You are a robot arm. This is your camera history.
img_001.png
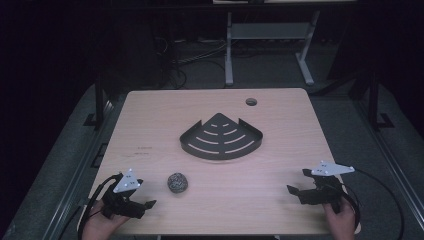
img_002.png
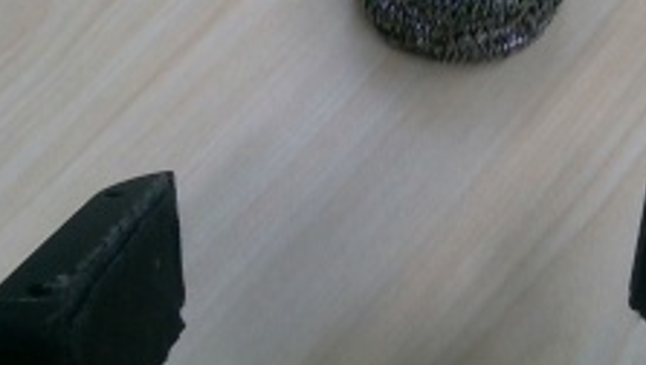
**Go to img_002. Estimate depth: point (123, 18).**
180 mm

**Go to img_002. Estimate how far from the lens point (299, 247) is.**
150 mm

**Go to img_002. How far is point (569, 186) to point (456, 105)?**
34 mm

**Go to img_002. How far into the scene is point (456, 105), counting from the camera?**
158 mm

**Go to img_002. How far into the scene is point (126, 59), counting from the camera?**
175 mm

